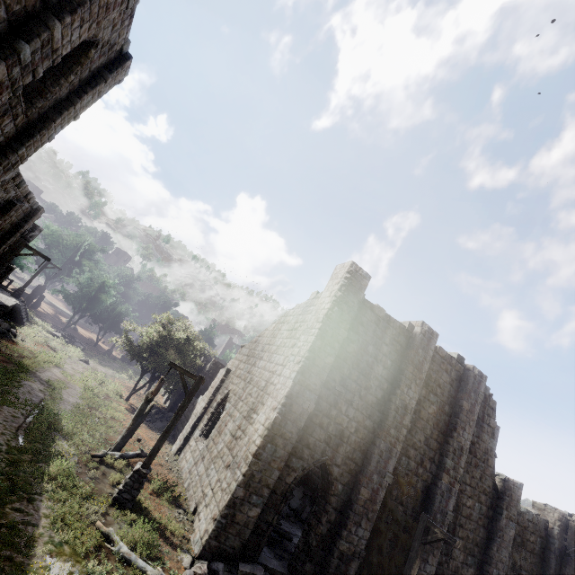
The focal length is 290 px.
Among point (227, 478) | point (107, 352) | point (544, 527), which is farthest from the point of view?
point (107, 352)

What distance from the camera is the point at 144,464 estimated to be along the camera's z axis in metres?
10.2

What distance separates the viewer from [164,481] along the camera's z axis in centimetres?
1340

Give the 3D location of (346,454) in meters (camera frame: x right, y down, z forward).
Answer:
(2.51, 7.10, 12.24)

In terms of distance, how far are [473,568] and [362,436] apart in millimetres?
9638

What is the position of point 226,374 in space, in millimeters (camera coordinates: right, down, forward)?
(-4103, 5866, 19453)

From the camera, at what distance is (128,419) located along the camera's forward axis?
18719 mm

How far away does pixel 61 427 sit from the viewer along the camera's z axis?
1220cm

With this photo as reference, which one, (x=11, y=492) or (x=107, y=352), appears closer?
(x=11, y=492)

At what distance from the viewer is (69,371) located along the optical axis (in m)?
22.4

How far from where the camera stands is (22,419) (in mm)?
11648

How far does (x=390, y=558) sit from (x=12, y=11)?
2097 cm

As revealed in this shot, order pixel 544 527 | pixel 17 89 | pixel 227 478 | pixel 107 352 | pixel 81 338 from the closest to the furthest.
1. pixel 17 89
2. pixel 227 478
3. pixel 544 527
4. pixel 107 352
5. pixel 81 338

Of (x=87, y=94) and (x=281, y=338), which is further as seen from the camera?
(x=281, y=338)

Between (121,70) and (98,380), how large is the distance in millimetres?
22573

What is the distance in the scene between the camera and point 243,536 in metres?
9.80

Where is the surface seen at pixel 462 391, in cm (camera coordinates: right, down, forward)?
(929, 552, 1529)

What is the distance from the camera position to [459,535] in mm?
14172

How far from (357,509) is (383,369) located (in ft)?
18.8

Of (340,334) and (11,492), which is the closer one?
(11,492)

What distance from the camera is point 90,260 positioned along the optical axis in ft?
162

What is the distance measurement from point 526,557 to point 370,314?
1650 centimetres

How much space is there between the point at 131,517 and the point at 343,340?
9779mm
